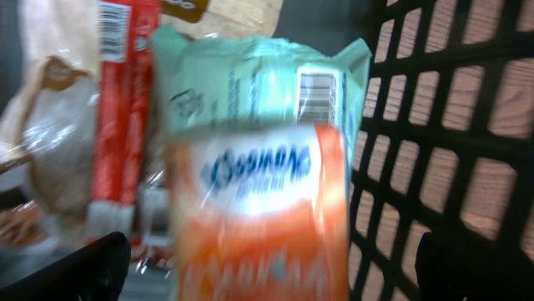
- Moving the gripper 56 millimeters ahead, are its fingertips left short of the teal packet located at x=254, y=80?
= nope
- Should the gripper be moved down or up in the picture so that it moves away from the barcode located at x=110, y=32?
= down
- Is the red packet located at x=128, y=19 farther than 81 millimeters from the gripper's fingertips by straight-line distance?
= yep
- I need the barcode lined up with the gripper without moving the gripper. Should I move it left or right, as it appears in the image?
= right
